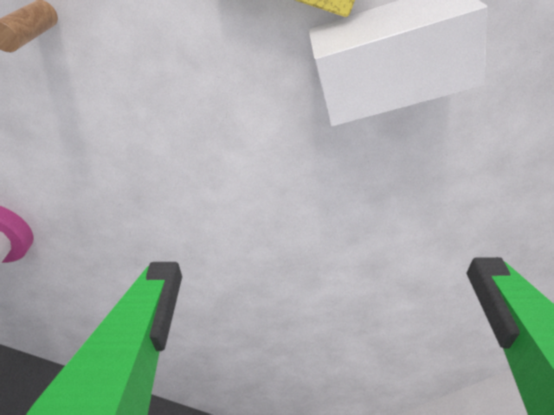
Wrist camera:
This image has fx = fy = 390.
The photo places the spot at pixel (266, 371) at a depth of 72 cm.
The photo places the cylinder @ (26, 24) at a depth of 29 cm.
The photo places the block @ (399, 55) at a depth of 28 cm.
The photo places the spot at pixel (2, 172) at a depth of 43 cm.
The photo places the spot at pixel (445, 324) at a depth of 62 cm.
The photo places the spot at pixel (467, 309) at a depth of 60 cm.
